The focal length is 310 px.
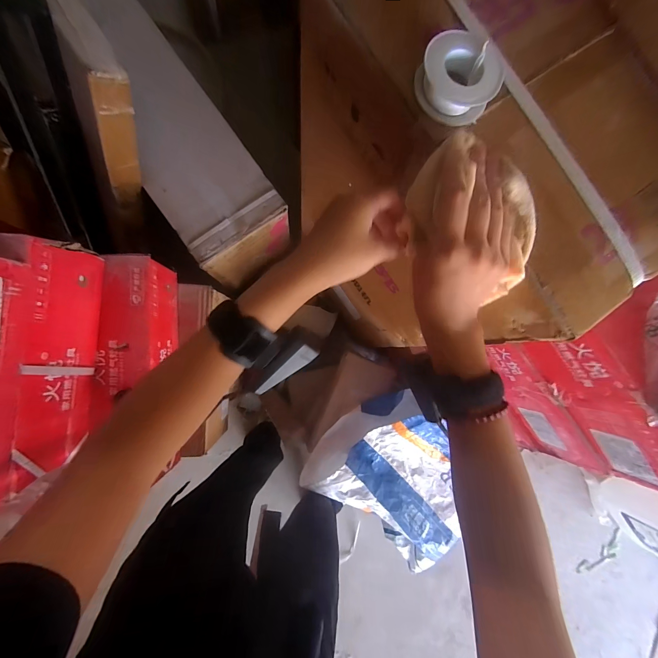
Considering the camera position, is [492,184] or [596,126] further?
[596,126]

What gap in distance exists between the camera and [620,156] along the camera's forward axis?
0.285 m

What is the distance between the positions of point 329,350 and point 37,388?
0.892m

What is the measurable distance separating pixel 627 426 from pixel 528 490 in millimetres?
272

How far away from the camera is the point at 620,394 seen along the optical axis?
14.94 inches

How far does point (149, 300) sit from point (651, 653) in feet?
7.473

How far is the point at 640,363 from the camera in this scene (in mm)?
354

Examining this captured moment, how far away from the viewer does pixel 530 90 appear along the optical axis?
0.916ft

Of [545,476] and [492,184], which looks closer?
[492,184]

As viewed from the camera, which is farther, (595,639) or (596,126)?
(595,639)

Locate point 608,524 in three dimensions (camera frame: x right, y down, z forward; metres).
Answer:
(1.170, 0.818, 1.296)

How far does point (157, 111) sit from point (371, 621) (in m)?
1.889

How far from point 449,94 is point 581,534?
1.788 metres

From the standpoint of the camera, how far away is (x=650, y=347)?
0.347 m

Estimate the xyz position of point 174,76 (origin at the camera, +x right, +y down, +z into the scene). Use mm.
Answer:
(-375, -613, 749)

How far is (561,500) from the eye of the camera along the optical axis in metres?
1.333

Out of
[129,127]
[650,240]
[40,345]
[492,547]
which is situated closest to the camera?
[492,547]

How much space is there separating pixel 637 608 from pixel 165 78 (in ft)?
8.200

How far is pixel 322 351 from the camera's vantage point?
1.221 m

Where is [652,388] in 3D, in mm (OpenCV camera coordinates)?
(365, 67, 349)

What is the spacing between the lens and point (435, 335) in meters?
0.277

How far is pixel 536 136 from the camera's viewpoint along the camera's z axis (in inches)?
10.70

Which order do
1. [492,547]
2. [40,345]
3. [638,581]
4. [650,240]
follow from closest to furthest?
[492,547] < [650,240] < [40,345] < [638,581]
